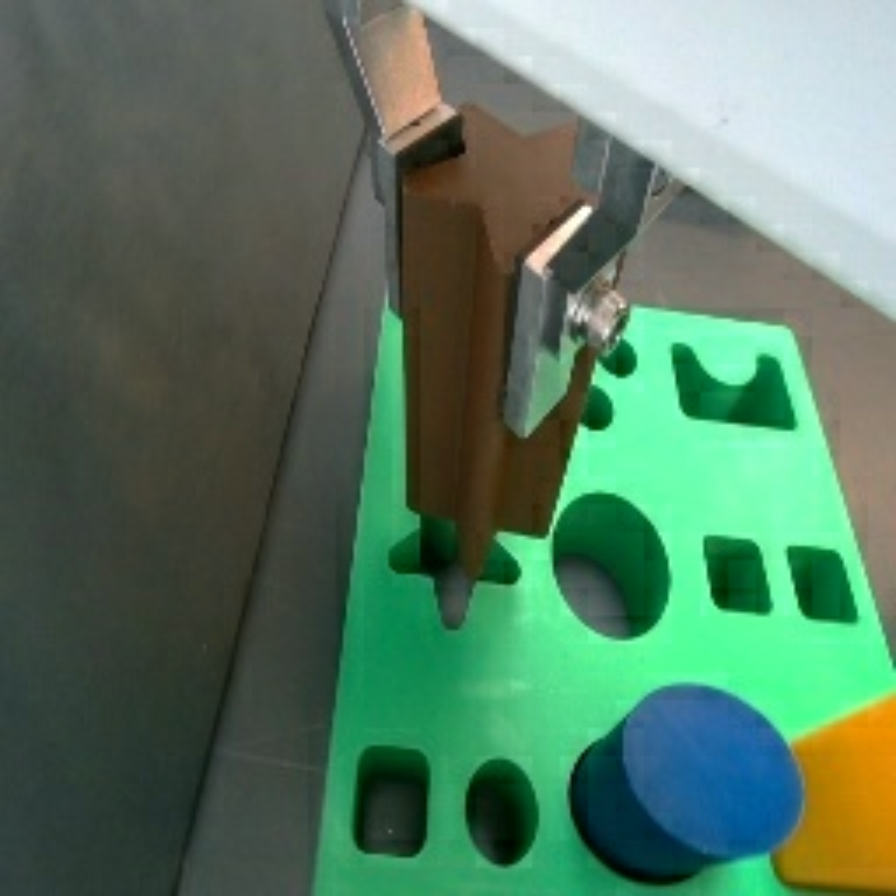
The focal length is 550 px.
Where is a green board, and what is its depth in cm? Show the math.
Position in the image: (701, 477)
Opposite edges: (351, 602), (873, 602)
Size in the image = 873 - 351 = 522 px
True size ~ 22.8 cm
Distance = focal length * true size / size in the image = 550 * 22.8 / 522 = 24.0 cm
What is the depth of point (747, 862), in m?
0.194
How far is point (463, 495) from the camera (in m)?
0.177
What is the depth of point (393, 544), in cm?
23.6
